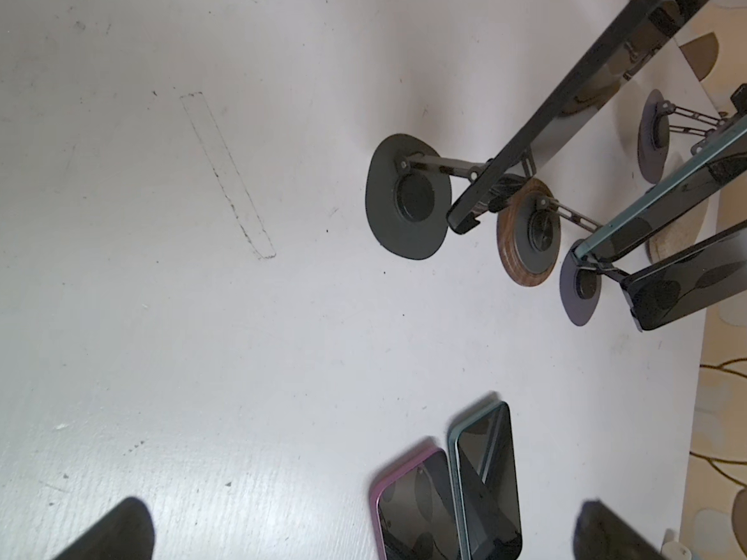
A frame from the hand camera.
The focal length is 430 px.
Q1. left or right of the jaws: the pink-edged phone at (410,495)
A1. right

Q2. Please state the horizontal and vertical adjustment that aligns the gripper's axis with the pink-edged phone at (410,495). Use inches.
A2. right: 1.3, down: 7.0

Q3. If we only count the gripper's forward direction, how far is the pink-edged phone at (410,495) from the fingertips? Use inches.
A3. 5.7

